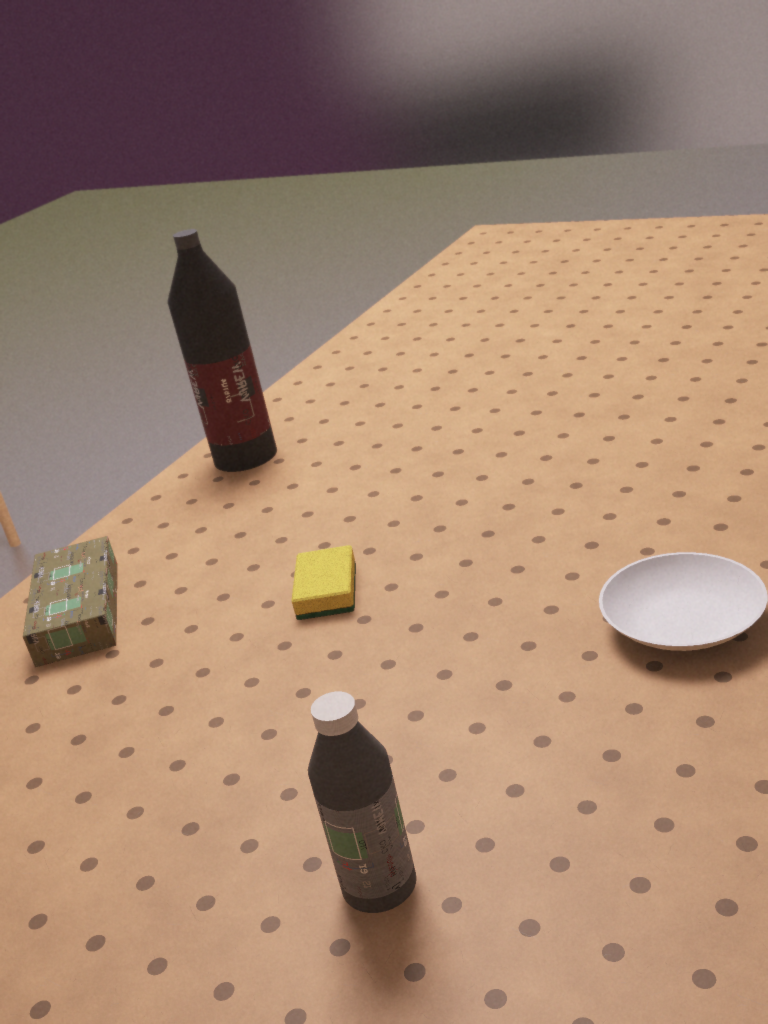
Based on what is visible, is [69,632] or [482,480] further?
[482,480]

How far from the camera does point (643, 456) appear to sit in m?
1.322

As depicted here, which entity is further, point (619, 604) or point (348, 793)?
point (619, 604)

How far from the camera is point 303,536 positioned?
4.280 ft

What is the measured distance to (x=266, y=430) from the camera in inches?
58.62

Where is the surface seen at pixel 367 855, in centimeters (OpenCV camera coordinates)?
(-1.1, 23.8, 77.8)

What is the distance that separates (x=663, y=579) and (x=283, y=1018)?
0.544 m

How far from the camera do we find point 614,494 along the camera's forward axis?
4.125ft

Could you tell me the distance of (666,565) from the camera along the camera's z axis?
108.0cm

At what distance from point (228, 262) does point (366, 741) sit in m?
4.341

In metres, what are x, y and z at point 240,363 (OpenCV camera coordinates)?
(-0.183, -0.189, 1.429)

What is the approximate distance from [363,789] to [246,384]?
2.603ft

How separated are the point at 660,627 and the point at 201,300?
696 millimetres

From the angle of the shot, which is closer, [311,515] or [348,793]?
[348,793]

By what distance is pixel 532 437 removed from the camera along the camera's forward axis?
1.418m

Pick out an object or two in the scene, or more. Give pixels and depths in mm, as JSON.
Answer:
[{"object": "bottle", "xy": [359, 808], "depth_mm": 757}, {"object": "box", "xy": [72, 602], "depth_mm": 1188}]

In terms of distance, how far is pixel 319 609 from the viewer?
3.759 ft

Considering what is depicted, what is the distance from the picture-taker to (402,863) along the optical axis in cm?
79.8
